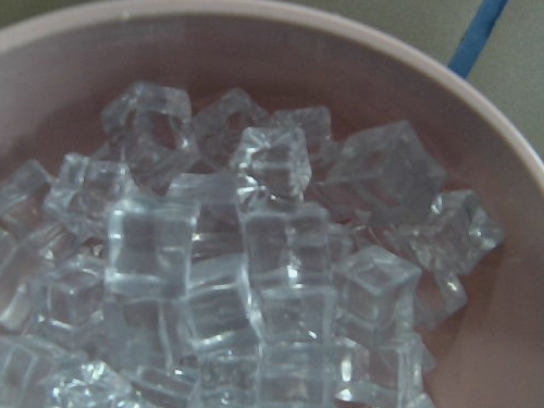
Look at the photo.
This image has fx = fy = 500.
**which one is more distant the spot at (528,14) or the spot at (508,275)**
The spot at (528,14).

**What's the camera depth reading for the spot at (242,214), in cm? Round it.**
14 centimeters.

**Tell me the distance between the camera and the spot at (452,355). Give it in cm. Round it.**
18 centimeters.

**depth check: the spot at (304,60) beyond the spot at (71,405)? Answer yes or no.**
No.

**How far is the spot at (528,14) to the spot at (71,405), in cm? Round it.**
22 centimeters.

**Does the spot at (171,60) lie beyond 6.7 centimeters of the camera? Answer yes or no.**
Yes.

